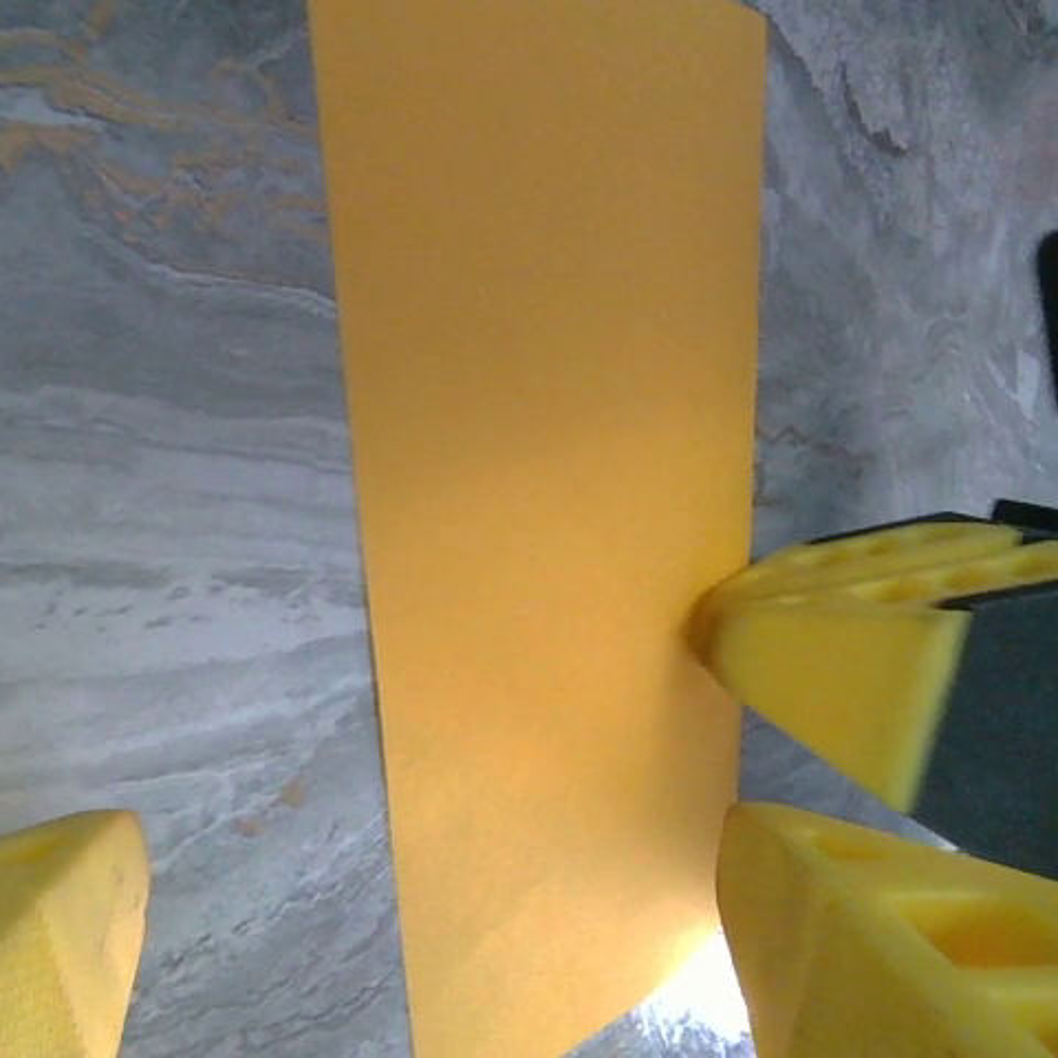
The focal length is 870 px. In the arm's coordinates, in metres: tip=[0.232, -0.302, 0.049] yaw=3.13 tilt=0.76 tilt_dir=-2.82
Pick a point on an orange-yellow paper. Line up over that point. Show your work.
Orange-yellow paper: at (545, 181)
Where the gripper would land: (257, 745)
Offset right in the picture: about 0.053 m
Offset up in the picture: about 0.079 m
Picture right, in the arm's axes = (cos(yaw), sin(yaw)) = (cos(3.13), sin(3.13)) = (-1.000, 0.012)
Picture up, in the arm's axes = (-sin(yaw), cos(yaw)) = (-0.012, -1.000)
Move = offset right * picture right + offset up * picture up = 0.053 * (-1.000, 0.012) + 0.079 * (-0.012, -1.000) = (-0.054, -0.078) m
Goal = tip + move = (0.232, -0.302) + (-0.054, -0.078) = (0.178, -0.380) m
Length of the move = sqrt((-0.054)^2 + (-0.078)^2) = 0.095 m
Lined up before the move (within 0.02 m)? 0.095 >= 0.02, so no
